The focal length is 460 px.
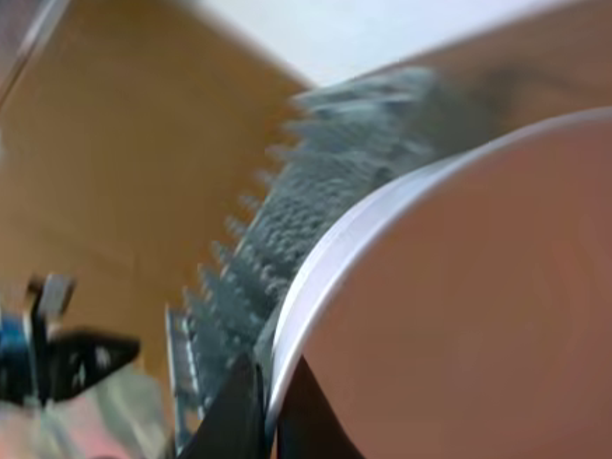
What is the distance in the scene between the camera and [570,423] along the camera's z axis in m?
0.131

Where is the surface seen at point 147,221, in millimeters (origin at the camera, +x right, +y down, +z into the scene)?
(-360, -17, 1002)

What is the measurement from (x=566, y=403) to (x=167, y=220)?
0.967m

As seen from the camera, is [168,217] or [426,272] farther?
[168,217]

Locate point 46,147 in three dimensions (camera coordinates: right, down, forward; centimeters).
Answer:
(-55.6, -17.6, 91.8)

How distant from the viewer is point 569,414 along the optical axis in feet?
0.430

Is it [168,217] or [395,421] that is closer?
[395,421]

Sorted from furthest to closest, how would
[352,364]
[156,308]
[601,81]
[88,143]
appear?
[156,308], [88,143], [601,81], [352,364]

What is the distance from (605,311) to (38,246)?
104.1 cm

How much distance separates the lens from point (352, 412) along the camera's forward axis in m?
0.117

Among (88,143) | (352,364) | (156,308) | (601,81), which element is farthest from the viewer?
(156,308)

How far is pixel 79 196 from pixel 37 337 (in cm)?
58.1

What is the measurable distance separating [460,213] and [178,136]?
3.182ft

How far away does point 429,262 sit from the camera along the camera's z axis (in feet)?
0.385

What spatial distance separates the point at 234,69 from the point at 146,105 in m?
0.215

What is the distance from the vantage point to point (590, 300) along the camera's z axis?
125mm

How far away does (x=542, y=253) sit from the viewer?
0.120 m

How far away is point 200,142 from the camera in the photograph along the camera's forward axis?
3.340 ft

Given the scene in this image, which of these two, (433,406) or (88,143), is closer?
(433,406)

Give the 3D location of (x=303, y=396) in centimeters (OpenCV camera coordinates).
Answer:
(-0.1, 2.8, 7.8)

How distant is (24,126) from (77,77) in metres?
0.153

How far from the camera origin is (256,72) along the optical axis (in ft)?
3.363

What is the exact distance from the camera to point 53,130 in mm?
919
